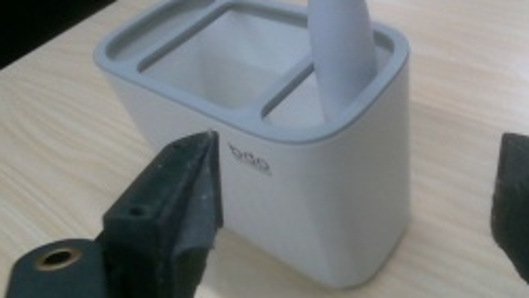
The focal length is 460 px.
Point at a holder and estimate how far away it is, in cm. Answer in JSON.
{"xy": [313, 174], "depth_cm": 16.6}
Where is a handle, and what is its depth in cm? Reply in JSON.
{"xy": [334, 5], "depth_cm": 15.1}
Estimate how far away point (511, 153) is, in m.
0.09
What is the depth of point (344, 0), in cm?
15.1
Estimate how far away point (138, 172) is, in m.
0.32
